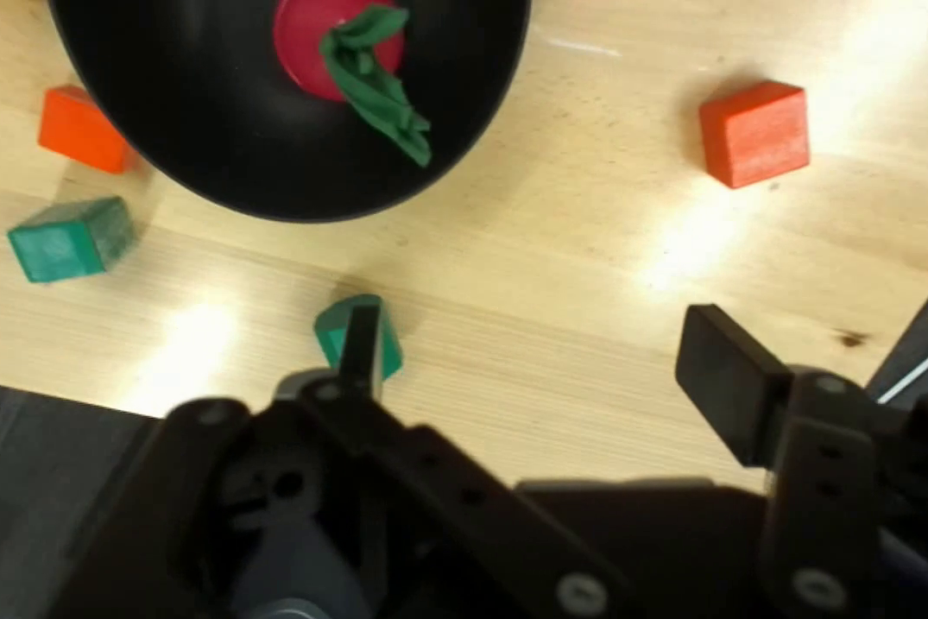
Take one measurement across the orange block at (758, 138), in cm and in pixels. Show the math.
Actual size ≈ 4.2 cm
Edge pixels: (743, 91), (770, 177)
Size in pixels = √((770 - 743)² + (177 - 91)²) = 90 px
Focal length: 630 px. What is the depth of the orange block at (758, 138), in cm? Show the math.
Depth = focal length × actual size / size in pixels = 630 × 4.2 / 90 = 29.4 cm
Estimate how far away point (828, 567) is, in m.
0.069
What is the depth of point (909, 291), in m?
0.357
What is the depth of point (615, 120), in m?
0.311
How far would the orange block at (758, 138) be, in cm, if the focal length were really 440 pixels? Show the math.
Depth = focal length × actual size / size in pixels = 440 × 4.2 / 90 = 20.5 cm
